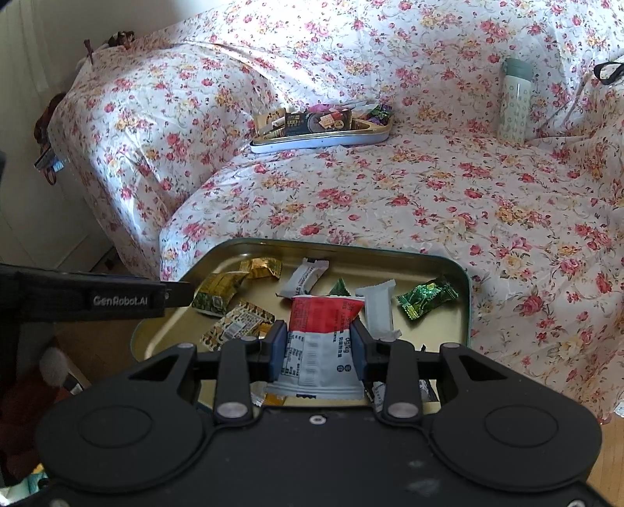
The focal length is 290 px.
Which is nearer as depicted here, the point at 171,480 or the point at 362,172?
the point at 171,480

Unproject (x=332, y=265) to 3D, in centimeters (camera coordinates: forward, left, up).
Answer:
(33.0, -1.4, -1.0)

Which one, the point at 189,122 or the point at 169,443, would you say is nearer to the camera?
the point at 169,443

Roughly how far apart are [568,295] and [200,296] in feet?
1.324

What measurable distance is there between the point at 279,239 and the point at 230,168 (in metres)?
0.294

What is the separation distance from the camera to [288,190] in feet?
1.482

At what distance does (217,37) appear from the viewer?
559 millimetres

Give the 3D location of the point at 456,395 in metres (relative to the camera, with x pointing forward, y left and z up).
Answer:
(0.060, -0.033, -0.034)

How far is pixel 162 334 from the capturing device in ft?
0.950

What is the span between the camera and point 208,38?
564 mm

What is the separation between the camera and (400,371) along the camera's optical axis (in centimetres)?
7.2

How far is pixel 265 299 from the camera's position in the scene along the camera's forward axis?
31.9cm

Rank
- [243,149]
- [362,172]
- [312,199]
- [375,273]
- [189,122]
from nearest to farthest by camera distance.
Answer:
[375,273] → [312,199] → [362,172] → [189,122] → [243,149]

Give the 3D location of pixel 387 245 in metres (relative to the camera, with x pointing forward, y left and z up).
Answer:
(0.311, -0.073, 0.013)

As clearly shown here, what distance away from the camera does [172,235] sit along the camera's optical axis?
434 millimetres

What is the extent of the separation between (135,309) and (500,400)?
155 millimetres

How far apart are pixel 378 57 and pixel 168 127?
0.466 m

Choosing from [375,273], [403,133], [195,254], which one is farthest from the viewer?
[403,133]

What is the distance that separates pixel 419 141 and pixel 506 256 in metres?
0.329

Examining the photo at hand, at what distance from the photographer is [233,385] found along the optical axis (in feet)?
0.213

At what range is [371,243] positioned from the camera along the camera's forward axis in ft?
1.039

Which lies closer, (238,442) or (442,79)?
(238,442)

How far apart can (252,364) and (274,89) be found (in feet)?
2.527
